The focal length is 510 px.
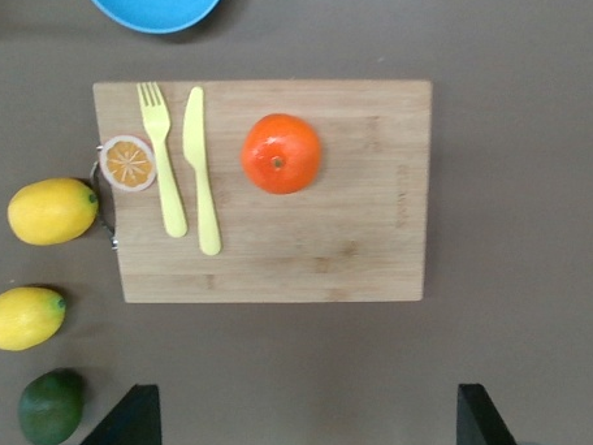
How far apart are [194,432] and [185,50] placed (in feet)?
1.50

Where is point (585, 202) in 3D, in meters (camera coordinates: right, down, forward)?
(0.313, -0.021, 0.517)

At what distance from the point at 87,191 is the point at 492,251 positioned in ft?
1.42

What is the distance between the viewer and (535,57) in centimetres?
47.3

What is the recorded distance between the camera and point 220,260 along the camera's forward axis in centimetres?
55.8

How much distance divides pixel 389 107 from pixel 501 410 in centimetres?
40.2

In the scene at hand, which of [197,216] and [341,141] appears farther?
[197,216]

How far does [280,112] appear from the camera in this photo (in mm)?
499

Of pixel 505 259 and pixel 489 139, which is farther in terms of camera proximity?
pixel 505 259

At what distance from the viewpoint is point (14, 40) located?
50.8 cm

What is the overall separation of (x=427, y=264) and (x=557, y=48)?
0.852 feet

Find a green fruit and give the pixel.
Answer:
(51, 406)

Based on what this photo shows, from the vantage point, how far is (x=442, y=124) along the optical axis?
0.50m

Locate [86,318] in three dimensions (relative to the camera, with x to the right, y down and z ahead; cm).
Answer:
(-24.0, 11.0, 60.6)

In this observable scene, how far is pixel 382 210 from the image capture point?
52.5cm

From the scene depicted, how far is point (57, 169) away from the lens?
54.8 centimetres

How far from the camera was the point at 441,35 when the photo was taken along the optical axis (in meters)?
0.47

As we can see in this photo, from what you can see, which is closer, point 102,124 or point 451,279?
point 102,124
